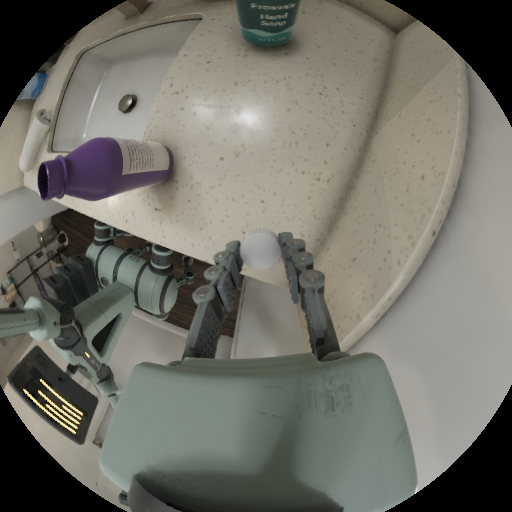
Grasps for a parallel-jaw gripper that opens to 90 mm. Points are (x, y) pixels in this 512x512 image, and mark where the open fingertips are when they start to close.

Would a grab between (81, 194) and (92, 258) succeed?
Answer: No

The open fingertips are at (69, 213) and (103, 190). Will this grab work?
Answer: No

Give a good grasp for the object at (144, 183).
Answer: [[79, 137], [80, 207]]

